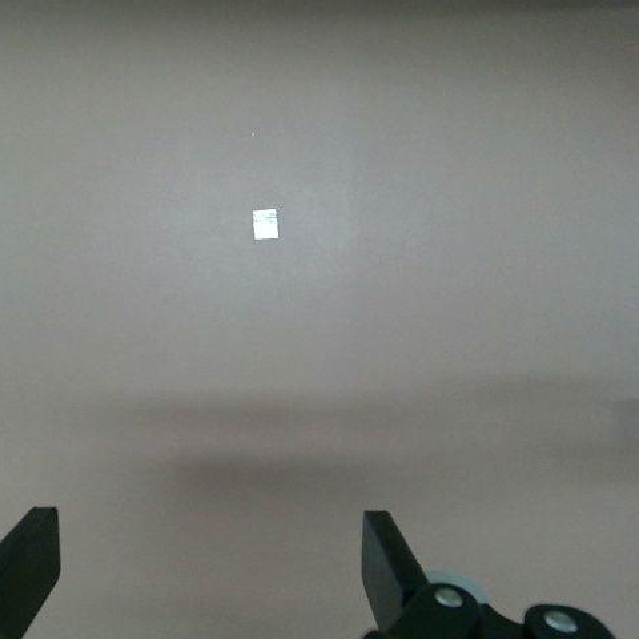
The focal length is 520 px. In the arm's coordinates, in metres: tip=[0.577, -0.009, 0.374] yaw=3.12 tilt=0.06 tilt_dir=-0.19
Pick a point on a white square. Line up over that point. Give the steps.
White square: pixel (265, 226)
Going straight down, the gripper lands at: (256, 355)
Offset right in the picture ≈ 0.011 m
Offset up in the picture ≈ 0.134 m
Picture right, in the arm's axes = (cos(yaw), sin(yaw)) = (cos(3.12), sin(3.12)) = (-1.000, 0.022)
Picture up, in the arm's axes = (-sin(yaw), cos(yaw)) = (-0.022, -1.000)
Move = offset right · picture right + offset up · picture up = 0.011 · (-1.000, 0.022) + 0.134 · (-0.022, -1.000) = (-0.014, -0.134) m
Goal = tip + move = (0.577, -0.009) + (-0.014, -0.134) = (0.563, -0.143) m
Length of the move = √((-0.014)² + (-0.134)²) = 0.135 m
Lined up to begin with (within 0.02 m)? 0.135 ≥ 0.02, so no
